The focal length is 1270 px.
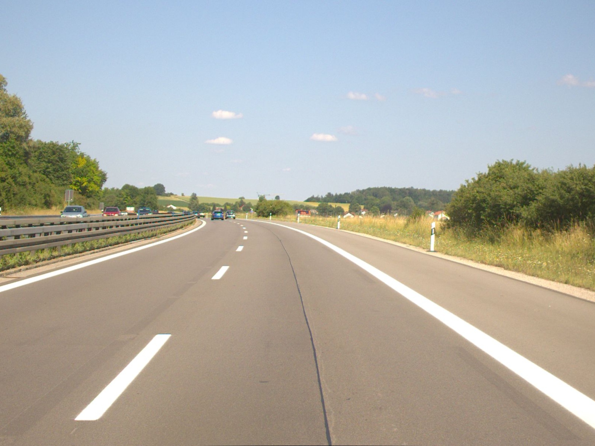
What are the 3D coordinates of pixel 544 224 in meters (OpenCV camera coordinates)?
(8.89, 0.05, 45.77)

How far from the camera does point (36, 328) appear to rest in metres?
15.6

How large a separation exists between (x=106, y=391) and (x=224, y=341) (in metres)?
4.01

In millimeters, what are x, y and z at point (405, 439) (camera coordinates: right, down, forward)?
(705, 1408, 8332)

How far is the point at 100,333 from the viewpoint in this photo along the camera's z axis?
15.0 metres

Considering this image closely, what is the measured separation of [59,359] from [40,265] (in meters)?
18.2

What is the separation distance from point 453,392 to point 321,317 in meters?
7.19

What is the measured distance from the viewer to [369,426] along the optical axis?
348 inches

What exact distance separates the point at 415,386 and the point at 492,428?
6.63 ft

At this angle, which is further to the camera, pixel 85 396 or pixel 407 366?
pixel 407 366

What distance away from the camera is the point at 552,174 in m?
48.7

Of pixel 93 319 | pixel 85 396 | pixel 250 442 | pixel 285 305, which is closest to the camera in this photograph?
pixel 250 442

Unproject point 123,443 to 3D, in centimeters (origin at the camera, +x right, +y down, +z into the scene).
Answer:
(-112, 141, 821)

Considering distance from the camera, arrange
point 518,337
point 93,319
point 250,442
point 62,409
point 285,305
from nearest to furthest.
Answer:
1. point 250,442
2. point 62,409
3. point 518,337
4. point 93,319
5. point 285,305

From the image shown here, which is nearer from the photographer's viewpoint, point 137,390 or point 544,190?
point 137,390

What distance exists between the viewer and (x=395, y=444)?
8178 mm

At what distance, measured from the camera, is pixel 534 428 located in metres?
8.84

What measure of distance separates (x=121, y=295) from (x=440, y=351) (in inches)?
346

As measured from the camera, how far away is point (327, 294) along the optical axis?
872 inches

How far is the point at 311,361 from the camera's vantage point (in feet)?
41.2

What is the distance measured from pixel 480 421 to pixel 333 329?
6.80m

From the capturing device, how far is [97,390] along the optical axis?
408 inches

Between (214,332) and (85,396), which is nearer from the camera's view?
(85,396)
